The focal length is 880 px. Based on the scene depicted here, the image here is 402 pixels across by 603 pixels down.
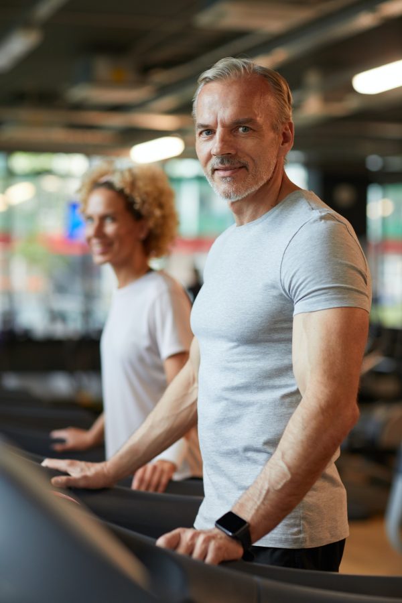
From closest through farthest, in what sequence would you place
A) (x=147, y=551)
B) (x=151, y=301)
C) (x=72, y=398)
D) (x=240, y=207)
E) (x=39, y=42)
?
(x=147, y=551) → (x=240, y=207) → (x=151, y=301) → (x=39, y=42) → (x=72, y=398)

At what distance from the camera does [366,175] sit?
46.8 feet

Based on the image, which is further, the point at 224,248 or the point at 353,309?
the point at 224,248

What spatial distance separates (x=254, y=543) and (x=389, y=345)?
6663 mm

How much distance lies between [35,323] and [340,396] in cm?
1177

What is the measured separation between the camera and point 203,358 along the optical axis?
5.17 feet

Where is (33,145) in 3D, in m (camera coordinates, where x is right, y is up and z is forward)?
(-2.28, 2.12, 11.98)

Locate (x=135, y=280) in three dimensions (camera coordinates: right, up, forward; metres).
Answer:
(-0.19, 0.06, 2.59)

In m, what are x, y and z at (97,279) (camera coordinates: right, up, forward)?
(-1.54, 0.33, 13.10)

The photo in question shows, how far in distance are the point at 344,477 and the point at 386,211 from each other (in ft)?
27.1

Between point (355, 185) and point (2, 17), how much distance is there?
7.91 m

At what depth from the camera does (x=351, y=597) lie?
3.52 ft

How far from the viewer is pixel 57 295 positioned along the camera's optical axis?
12.9 m

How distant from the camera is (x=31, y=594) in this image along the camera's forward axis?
2.16 feet

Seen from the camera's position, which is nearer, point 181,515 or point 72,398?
point 181,515

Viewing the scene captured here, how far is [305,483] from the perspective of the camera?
1.31 meters

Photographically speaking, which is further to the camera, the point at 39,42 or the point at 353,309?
the point at 39,42

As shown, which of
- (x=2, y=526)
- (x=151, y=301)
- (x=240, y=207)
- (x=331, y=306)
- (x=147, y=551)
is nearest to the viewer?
(x=2, y=526)

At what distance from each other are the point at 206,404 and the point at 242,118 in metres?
0.50

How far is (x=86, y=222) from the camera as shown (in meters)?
2.66

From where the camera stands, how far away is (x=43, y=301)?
502 inches

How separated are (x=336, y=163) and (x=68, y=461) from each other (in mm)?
12323

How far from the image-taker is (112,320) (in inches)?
101
